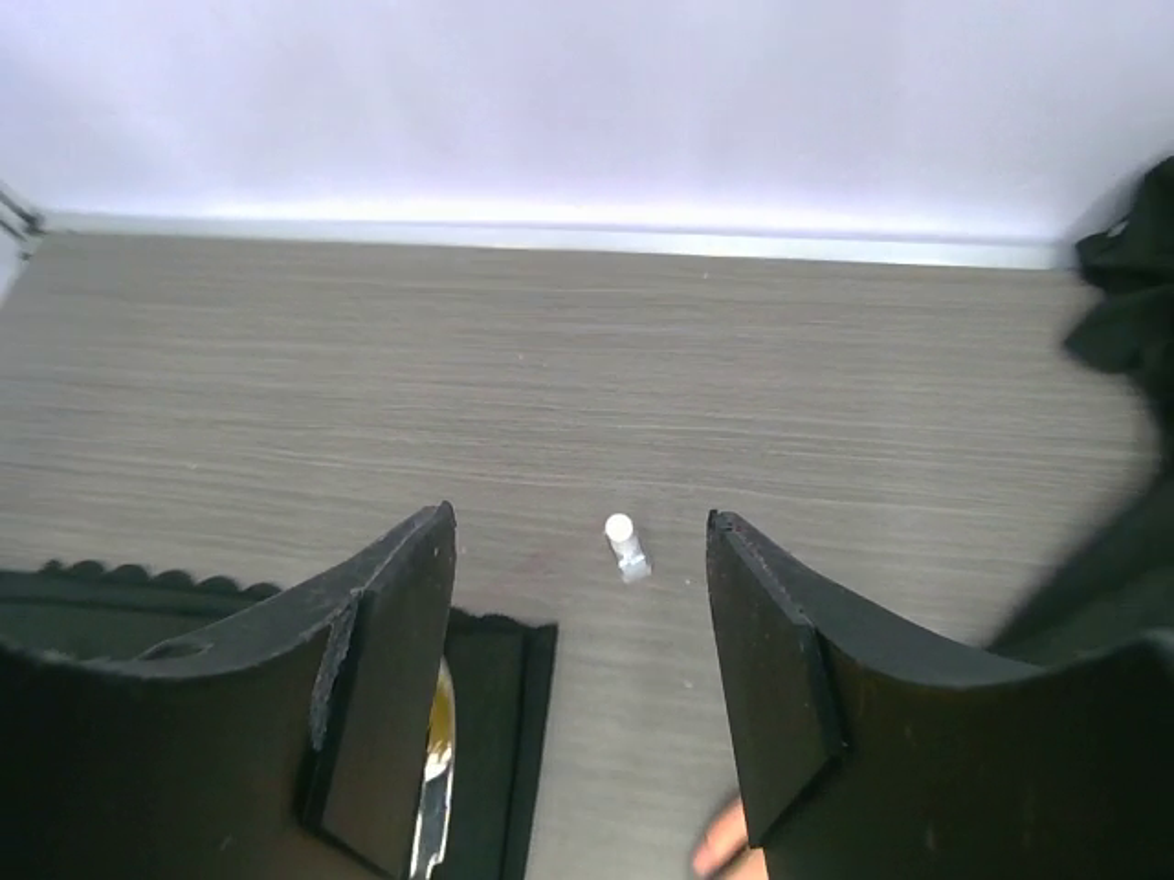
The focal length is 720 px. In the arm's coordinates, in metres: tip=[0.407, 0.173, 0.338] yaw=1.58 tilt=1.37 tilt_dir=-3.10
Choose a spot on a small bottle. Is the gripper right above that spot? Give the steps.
Small bottle: at (633, 563)
Where the gripper would land: (671, 720)
Offset right in the image ≈ -0.018 m
Offset up in the image ≈ 0.093 m
Image right, in the arm's axes = (cos(yaw), sin(yaw)) = (cos(1.58), sin(1.58)) = (-0.009, 1.000)
Image up, in the arm's axes = (-sin(yaw), cos(yaw)) = (-1.000, -0.009)
Move = offset right × image right + offset up × image up = -0.018 × (-0.009, 1.000) + 0.093 × (-1.000, -0.009) = (-0.093, -0.019) m
New position = tip + move = (0.407, 0.173) + (-0.093, -0.019) = (0.314, 0.154) m
Length of the move = √((-0.093)² + (-0.019)²) = 0.095 m
Lined up (within 0.02 m)? 0.095 ≥ 0.02, so no
